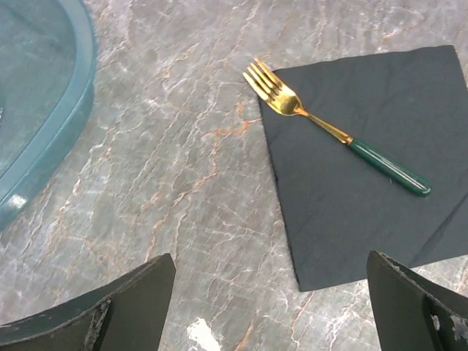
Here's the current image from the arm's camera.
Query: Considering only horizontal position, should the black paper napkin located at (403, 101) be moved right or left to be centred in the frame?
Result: left
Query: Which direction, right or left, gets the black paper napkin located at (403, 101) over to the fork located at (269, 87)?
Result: left
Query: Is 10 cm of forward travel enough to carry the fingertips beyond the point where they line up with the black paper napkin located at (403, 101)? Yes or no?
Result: no
